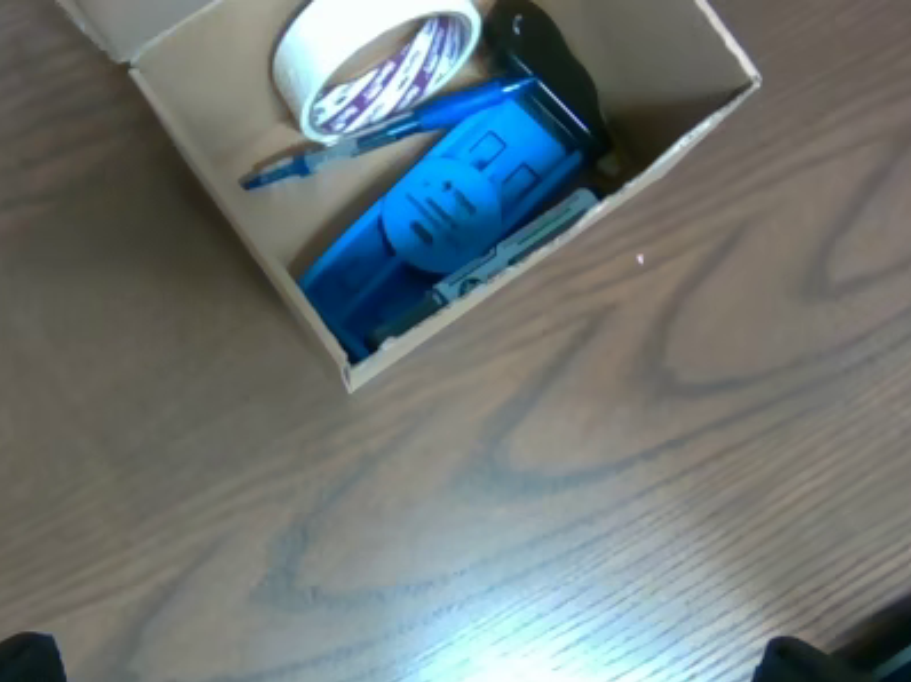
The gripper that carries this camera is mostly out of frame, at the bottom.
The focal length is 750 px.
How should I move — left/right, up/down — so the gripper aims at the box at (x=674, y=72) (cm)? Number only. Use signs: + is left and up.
-11.2, +6.5

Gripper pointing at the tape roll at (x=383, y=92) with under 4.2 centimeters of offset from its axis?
nope

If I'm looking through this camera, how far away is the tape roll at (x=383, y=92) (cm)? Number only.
33.4

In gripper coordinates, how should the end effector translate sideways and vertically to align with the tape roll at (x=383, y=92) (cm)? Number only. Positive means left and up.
+0.8, +5.5

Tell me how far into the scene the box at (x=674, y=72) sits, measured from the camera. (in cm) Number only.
30.5

